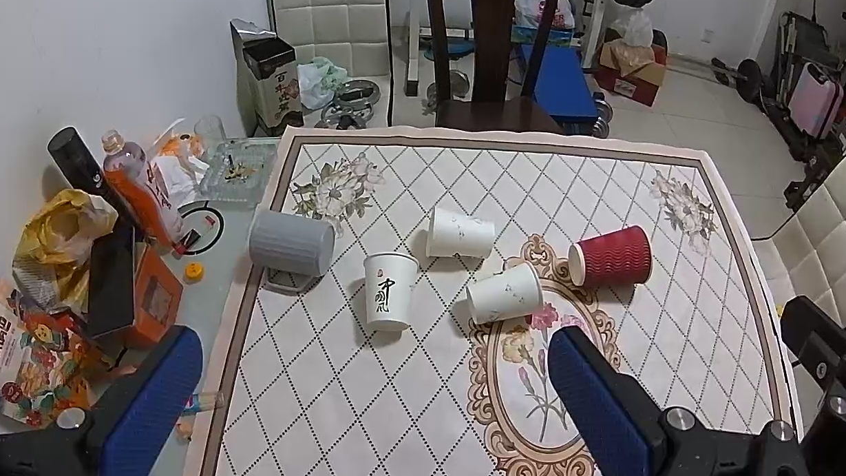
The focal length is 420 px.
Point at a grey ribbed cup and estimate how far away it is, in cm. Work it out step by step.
Location: (292, 242)
Endpoints: (285, 272), (297, 215)
Size in pixels = √((297 - 285)² + (272 - 215)²) = 58 px
Real size ≈ 8.1 cm
Distance from the camera = focal length · real size / size in pixels = 420 · 8.1 / 58 = 58.7 cm
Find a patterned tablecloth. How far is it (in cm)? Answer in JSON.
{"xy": [369, 413], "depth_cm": 47.2}
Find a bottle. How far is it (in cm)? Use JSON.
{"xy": [135, 186], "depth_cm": 54.5}
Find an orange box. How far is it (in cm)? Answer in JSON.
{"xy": [149, 303], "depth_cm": 50.5}
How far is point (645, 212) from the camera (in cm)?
63.3
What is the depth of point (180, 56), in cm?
84.6
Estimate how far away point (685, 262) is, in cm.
55.9
